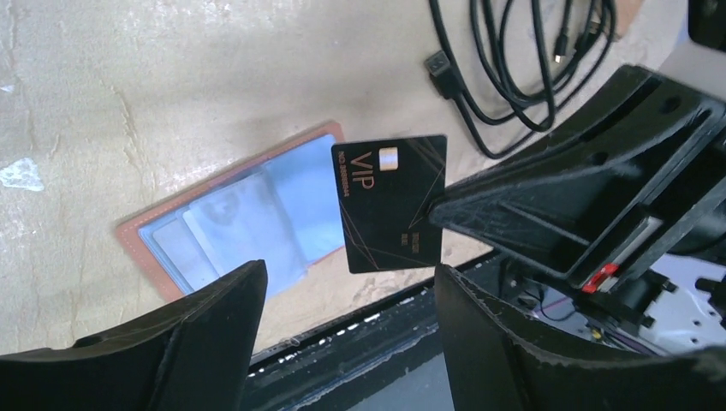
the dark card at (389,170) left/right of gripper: right
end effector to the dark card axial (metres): 0.05
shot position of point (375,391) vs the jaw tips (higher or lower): lower
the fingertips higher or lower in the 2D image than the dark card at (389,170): lower
